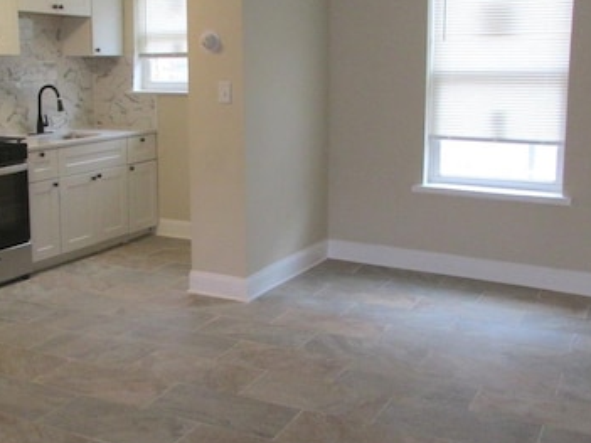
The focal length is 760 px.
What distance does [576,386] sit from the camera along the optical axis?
12.0ft

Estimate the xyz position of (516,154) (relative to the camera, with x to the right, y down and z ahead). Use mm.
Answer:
(1447, -448, 5139)

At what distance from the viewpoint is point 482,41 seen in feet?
16.6

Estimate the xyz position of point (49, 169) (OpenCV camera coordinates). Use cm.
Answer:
(-174, -37, 524)

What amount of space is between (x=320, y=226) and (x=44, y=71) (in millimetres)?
2598

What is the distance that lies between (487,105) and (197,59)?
1956 mm

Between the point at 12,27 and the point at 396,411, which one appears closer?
the point at 396,411

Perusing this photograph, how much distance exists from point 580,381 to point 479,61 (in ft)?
7.48

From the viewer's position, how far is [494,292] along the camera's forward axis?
5037 millimetres

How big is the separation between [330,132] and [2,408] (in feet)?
10.4

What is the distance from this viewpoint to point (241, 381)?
3586mm

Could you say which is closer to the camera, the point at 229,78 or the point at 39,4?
the point at 229,78

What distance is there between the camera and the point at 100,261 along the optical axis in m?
5.62

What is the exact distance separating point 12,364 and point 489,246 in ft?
10.4

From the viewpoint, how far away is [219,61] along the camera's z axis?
4517 mm

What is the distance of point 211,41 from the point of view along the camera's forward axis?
4493 mm

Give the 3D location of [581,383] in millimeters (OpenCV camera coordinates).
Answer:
(1324, 749, 3689)

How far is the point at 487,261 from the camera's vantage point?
5.28 meters

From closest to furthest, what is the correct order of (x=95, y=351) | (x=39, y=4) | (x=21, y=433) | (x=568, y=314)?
(x=21, y=433), (x=95, y=351), (x=568, y=314), (x=39, y=4)

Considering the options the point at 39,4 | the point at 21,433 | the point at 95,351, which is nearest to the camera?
the point at 21,433

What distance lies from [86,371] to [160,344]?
475mm

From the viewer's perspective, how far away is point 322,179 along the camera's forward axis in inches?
221

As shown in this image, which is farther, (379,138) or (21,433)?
(379,138)
